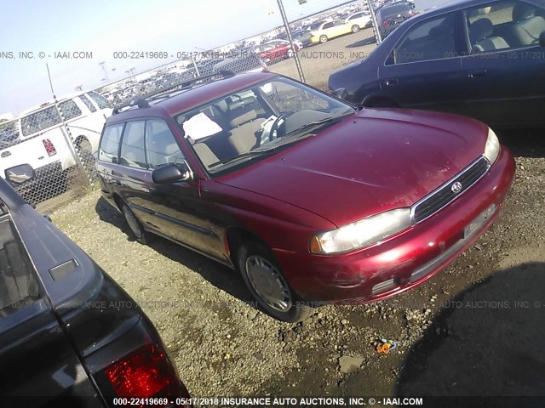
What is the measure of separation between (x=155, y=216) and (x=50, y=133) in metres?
6.55

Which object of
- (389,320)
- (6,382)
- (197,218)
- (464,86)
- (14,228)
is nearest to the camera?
(6,382)

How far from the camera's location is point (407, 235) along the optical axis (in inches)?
95.3

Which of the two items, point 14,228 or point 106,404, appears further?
point 14,228

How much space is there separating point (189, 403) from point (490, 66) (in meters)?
4.20

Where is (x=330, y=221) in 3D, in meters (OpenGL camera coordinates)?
(0.33, -0.10, -2.38)

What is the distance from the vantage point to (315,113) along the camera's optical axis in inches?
149

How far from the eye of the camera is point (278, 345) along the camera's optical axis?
294cm

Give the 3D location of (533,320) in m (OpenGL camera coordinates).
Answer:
(1.55, -0.69, -2.50)

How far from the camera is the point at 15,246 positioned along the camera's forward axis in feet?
7.29

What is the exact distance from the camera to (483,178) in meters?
2.80

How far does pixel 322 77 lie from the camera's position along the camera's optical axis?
40.4 ft

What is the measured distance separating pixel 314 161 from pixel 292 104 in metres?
1.36

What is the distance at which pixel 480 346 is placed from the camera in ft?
8.00

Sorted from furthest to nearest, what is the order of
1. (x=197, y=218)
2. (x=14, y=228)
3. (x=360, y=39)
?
(x=360, y=39)
(x=197, y=218)
(x=14, y=228)

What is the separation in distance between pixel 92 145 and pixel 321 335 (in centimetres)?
870

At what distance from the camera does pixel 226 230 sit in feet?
10.1

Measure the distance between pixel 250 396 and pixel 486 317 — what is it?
1.55 m

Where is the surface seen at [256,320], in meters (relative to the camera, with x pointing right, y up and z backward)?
(-0.12, -0.90, -3.27)

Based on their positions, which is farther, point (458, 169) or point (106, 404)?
point (458, 169)

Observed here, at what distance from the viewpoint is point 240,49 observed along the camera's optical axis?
12688 mm

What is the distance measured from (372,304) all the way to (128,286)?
2690 mm

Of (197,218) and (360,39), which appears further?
(360,39)
